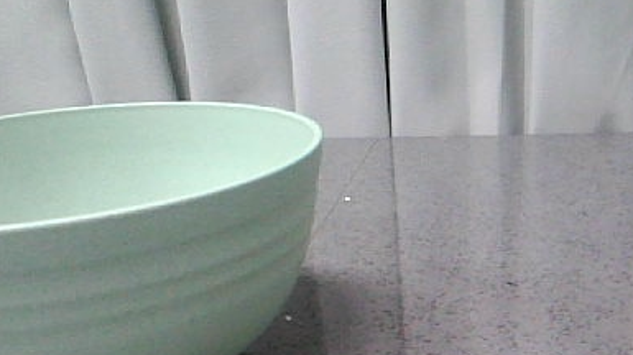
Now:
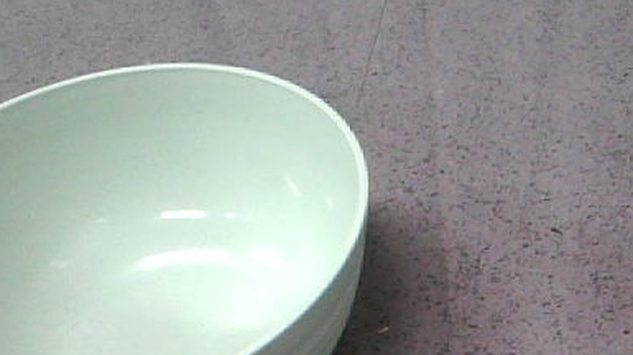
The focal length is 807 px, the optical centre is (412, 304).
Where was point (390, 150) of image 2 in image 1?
[353, 241]
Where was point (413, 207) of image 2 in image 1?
[372, 272]
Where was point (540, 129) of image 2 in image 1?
[496, 229]
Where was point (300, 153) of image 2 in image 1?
[262, 169]
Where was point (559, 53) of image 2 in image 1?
[514, 191]
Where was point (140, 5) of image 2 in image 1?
hidden
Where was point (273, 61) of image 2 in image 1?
hidden
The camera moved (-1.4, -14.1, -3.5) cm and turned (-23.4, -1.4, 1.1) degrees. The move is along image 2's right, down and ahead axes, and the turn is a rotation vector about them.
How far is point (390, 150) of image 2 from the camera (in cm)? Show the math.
Match in image 1: (353, 241)
Lens distortion: small
Without the rotation = (353, 241) rotated by (23.4, 1.4, -1.1) degrees = (362, -121)
Parallax in y = -121 - 150 = -271 px
Pixels from centre = -121 - 304 = -425 px
Depth = (focal length * move down - pixels from centre * move ahead) / parallax = (807 * (-14.1) - (-425) * (-3.5)) / (-271) = (-11378.7 - 1487.5) / (-271) = -12866.2 / (-271) = 47.5 cm
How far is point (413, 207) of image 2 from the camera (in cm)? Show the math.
Match in image 1: (372, 272)
Lens distortion: small
Without the rotation = (372, 272) rotated by (23.4, 1.4, -1.1) degrees = (385, -83)
Parallax in y = -83 - 207 = -290 px
Pixels from centre = -83 - 304 = -387 px
Depth = (focal length * move down - pixels from centre * move ahead) / parallax = (807 * (-14.1) - (-387) * (-3.5)) / (-290) = (-11378.7 - 1354.5) / (-290) = -12733.2 / (-290) = 43.9 cm
